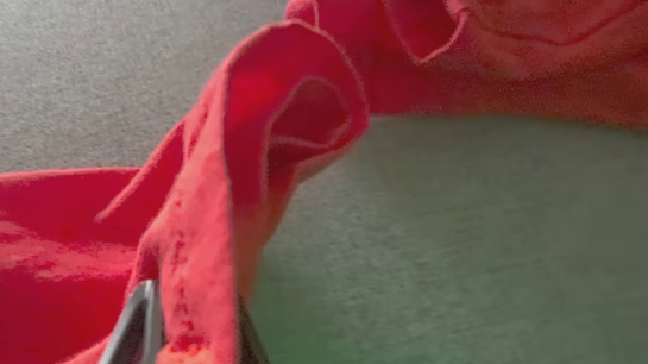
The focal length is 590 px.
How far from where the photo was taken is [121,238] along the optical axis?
13.0 cm

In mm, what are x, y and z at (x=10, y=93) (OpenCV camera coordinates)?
(-98, -29, 172)

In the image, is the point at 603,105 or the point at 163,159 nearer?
the point at 163,159

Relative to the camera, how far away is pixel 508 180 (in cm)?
16.2

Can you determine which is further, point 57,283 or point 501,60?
point 501,60

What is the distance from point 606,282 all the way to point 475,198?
3.3 cm

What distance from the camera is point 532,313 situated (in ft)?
0.457

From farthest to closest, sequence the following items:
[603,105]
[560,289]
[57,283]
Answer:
1. [603,105]
2. [560,289]
3. [57,283]

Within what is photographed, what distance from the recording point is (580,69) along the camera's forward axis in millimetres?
162

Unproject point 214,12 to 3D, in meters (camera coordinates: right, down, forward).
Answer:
(-0.037, -0.057, 0.201)

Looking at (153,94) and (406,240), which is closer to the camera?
(406,240)

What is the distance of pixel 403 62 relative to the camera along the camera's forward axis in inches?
6.35

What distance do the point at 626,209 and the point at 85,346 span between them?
12.9cm

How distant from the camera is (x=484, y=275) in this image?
0.145 m

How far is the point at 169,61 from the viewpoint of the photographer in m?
0.184

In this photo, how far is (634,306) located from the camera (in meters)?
0.142

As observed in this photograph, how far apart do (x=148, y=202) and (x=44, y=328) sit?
38 mm

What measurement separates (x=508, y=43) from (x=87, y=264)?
10.8cm

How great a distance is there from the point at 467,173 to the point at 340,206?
0.034 metres

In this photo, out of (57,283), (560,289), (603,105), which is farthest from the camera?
(603,105)

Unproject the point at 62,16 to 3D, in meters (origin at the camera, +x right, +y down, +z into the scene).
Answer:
(-0.091, -0.060, 0.199)

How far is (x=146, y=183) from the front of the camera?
0.438ft
